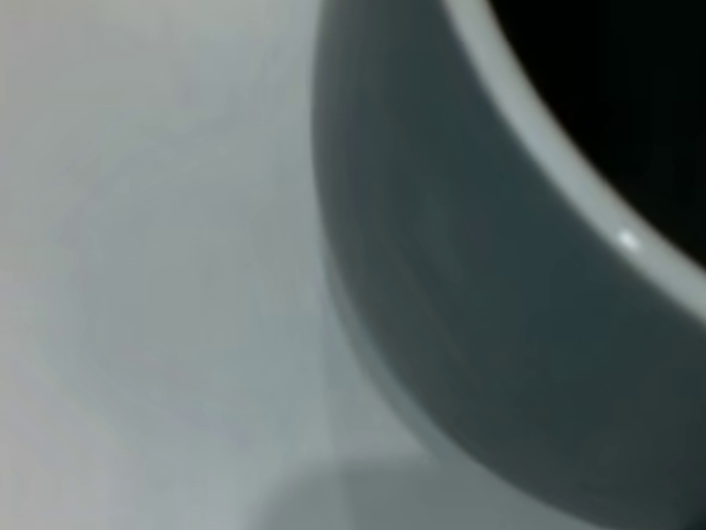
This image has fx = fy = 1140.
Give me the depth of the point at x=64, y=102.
~17.7 cm
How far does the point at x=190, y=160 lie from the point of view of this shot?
~17.6 cm
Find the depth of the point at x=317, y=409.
~16.9 cm
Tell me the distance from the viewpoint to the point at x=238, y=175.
~17.6 cm
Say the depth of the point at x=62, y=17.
~18.0 cm
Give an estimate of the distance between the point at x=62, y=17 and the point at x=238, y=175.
~3.7 cm
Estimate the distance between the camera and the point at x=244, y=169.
~17.7 cm
